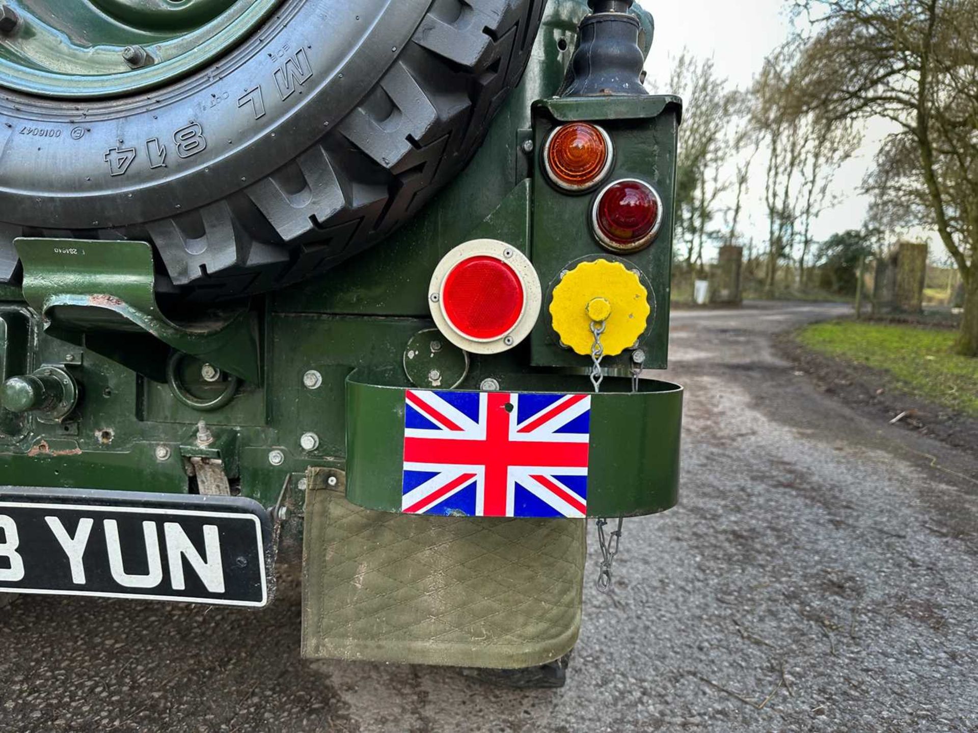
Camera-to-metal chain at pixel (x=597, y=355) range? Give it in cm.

Roughly 85.8 cm.

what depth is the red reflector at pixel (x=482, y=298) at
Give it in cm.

Roughly 87.2 cm.

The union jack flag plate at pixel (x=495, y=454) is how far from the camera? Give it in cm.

Roughly 79.9 cm.

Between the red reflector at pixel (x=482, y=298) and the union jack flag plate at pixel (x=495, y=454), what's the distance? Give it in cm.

Roughly 17.2 cm.

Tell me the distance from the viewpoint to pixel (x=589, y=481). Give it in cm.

Roughly 79.8 cm.

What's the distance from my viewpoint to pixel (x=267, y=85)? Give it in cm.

Roughly 77.6 cm.

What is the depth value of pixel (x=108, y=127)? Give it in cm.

Roughly 80.6 cm.

